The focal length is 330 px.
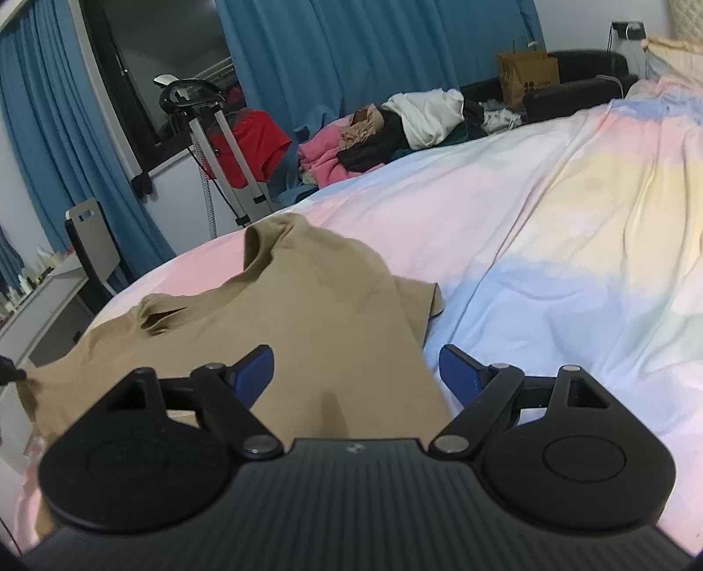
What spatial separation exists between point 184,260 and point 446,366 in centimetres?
54.6

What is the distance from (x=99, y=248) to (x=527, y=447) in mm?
1566

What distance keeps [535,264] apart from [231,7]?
5.229ft

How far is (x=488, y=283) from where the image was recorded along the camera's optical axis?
0.880 ft

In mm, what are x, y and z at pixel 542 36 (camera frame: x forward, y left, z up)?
(1194, -993, 1273)

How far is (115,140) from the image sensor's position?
4.133 feet

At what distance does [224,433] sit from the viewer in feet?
0.198

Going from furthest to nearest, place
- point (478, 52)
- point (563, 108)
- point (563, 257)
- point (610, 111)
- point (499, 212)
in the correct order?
point (478, 52) > point (563, 108) > point (610, 111) > point (499, 212) > point (563, 257)

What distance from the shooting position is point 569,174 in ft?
1.146

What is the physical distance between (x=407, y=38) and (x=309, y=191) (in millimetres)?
878

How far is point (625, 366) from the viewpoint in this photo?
15.6cm

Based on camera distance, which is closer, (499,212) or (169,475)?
(169,475)

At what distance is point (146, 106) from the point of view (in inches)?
53.32

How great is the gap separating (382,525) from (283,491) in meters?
0.017

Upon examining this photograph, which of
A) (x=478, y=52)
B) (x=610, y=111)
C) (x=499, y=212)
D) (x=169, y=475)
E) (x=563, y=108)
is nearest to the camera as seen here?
(x=169, y=475)

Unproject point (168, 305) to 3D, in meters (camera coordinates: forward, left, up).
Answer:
(0.388, 0.257, -0.045)

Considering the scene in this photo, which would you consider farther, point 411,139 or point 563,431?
point 411,139

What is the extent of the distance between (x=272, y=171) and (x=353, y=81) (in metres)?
0.591

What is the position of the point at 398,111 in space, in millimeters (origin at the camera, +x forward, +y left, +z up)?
(1055, -145, 573)

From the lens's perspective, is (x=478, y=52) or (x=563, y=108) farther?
(x=478, y=52)

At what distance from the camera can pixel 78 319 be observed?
139.5 cm

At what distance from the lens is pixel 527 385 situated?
84 millimetres

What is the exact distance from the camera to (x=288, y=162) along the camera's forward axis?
1.283 m
